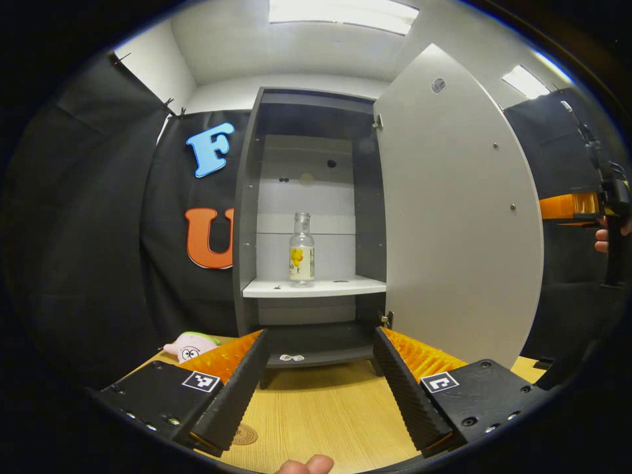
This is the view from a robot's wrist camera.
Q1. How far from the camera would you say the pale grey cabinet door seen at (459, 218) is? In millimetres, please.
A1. roughly 271 millimetres

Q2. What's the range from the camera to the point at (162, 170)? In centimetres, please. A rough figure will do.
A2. roughly 79 centimetres

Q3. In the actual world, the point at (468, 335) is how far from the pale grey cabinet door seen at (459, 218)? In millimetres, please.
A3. roughly 210 millimetres

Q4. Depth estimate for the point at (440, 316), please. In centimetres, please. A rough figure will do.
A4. roughly 30 centimetres

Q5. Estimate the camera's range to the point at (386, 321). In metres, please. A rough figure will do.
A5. roughly 0.45 metres

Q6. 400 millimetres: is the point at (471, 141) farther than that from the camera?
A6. no

